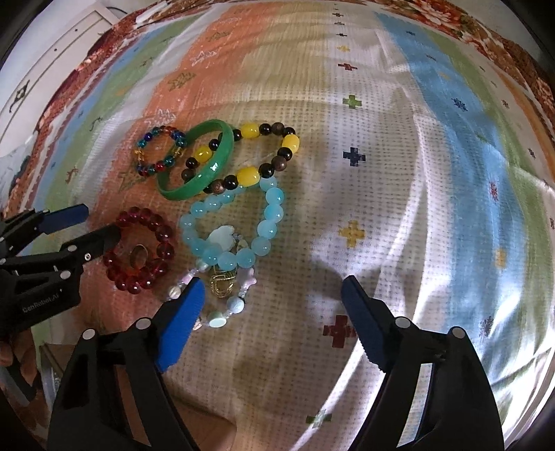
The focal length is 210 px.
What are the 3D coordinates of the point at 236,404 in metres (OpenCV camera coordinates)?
(-0.026, 0.113, 0.099)

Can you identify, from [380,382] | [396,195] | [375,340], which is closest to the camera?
[375,340]

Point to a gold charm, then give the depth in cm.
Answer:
(223,284), 12.3 cm

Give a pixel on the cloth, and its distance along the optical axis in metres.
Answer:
(416, 173), 0.123 metres

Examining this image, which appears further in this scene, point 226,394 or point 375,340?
point 226,394

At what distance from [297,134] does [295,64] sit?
0.105m

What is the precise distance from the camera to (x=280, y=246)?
0.126 m

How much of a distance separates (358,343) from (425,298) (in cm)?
5.1

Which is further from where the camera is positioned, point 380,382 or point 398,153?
point 398,153

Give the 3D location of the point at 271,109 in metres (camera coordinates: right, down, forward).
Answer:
(-0.004, -0.097, 0.156)

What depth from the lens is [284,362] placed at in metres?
0.105

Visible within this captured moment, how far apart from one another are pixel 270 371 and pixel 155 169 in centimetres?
16.6

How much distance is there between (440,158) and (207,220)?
7.12 inches

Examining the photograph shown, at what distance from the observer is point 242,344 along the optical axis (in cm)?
11.2

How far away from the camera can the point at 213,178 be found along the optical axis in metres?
0.131

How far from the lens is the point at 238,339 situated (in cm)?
11.3

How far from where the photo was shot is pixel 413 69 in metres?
0.162

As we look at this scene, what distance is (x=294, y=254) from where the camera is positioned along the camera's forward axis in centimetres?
12.3

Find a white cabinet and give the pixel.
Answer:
[45,69]

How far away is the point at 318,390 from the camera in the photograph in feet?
0.311
